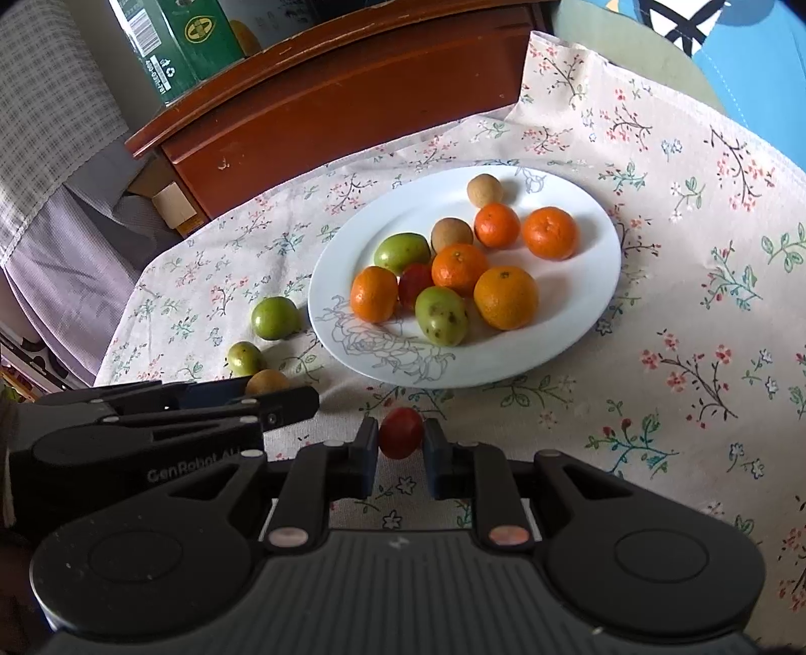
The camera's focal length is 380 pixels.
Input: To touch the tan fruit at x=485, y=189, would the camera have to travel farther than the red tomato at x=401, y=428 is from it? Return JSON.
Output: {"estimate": "yes"}
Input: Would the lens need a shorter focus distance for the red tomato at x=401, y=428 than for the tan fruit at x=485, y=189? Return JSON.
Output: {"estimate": "yes"}
